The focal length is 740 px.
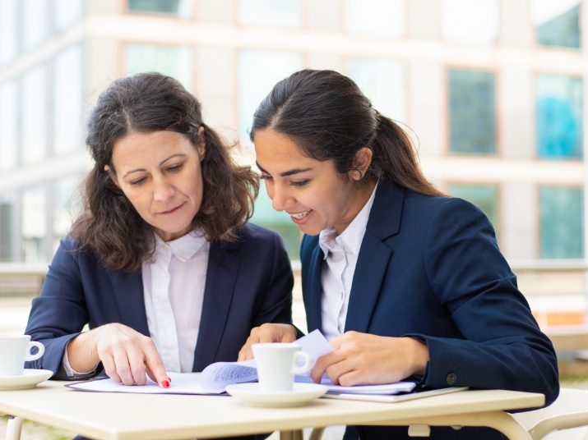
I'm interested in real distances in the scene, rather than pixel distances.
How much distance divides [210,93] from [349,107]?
1028cm

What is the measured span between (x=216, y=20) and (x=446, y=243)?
11.3 meters

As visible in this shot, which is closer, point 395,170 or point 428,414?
point 428,414

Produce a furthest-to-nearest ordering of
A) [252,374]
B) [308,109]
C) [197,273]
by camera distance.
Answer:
[197,273]
[308,109]
[252,374]

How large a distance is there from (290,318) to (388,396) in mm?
907

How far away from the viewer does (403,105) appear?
13.4m

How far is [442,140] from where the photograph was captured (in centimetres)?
1377

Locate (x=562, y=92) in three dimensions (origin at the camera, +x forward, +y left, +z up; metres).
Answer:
(14.89, -5.34, 2.55)

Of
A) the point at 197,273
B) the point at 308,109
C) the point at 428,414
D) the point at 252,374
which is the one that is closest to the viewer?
the point at 428,414

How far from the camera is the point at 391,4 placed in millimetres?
13639

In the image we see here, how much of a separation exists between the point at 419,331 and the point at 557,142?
46.2 feet

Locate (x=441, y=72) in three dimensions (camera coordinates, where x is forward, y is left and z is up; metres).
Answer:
(13.86, -2.74, 2.75)

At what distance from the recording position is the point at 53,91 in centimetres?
1242

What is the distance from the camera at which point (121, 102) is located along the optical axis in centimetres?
181

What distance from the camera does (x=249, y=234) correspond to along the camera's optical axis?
2010 millimetres

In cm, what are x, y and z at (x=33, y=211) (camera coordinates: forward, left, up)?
(1310, 464, 15)

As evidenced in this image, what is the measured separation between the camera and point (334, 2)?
13.1 metres

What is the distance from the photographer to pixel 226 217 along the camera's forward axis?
6.45 ft

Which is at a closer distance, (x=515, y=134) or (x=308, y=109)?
(x=308, y=109)

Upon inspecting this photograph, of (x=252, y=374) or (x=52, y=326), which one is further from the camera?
(x=52, y=326)

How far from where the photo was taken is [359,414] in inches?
39.1

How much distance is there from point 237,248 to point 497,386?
89 centimetres

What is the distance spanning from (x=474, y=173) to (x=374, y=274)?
13.0 meters
